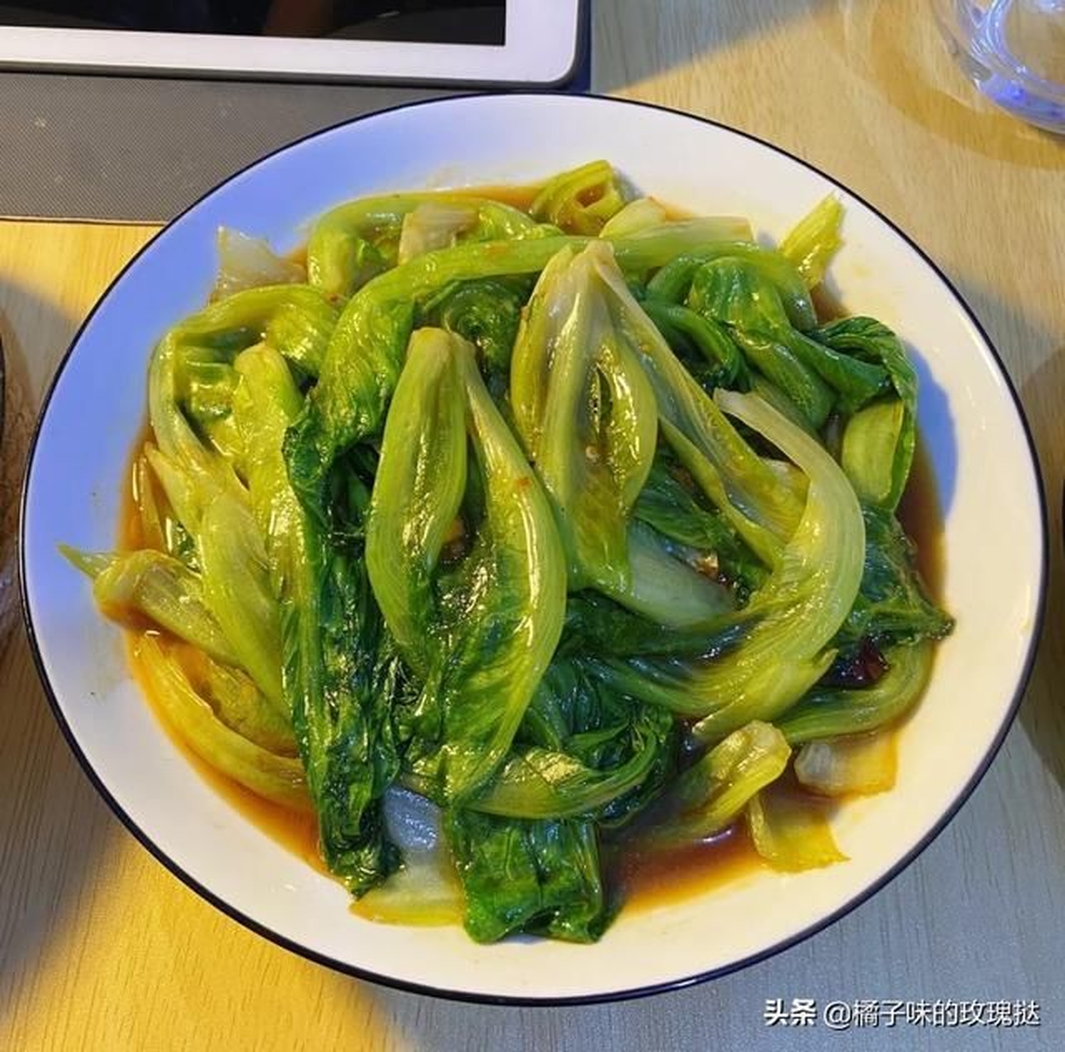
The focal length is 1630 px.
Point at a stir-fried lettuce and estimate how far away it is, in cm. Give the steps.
Location: (530, 548)
Edge pixels: (70, 555), (922, 581)
Size in the image = √((922 − 70)² + (581 − 555)²) = 852 px
Actual size ≈ 19.6 cm
Depth = focal length × actual size ÷ size in the image = 1630 × 19.6 ÷ 852 = 37.5 cm
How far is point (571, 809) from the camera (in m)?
0.36
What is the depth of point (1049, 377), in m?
0.46
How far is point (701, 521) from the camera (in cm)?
37.5
